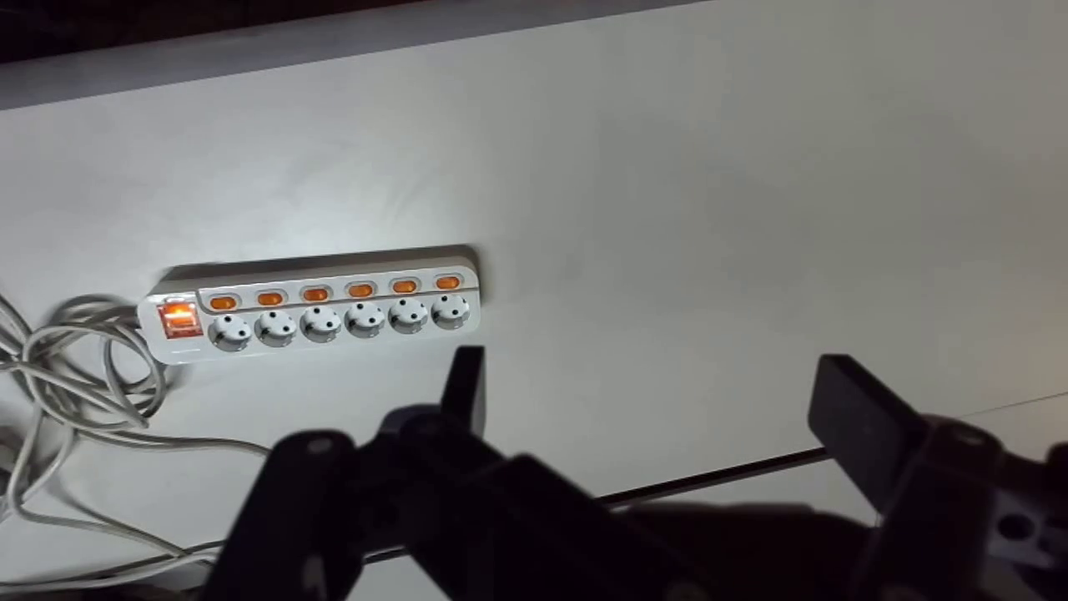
Measured across, the adapter comes to 9.2 centimeters.
The real-world length of the adapter comes to approximately 31.7 centimeters.
The actual distance between the adapter near (309, 305) and the worktop near (668, 234) is close to 37.9 centimeters.
The range from the camera to the worktop is 66.6 centimeters.
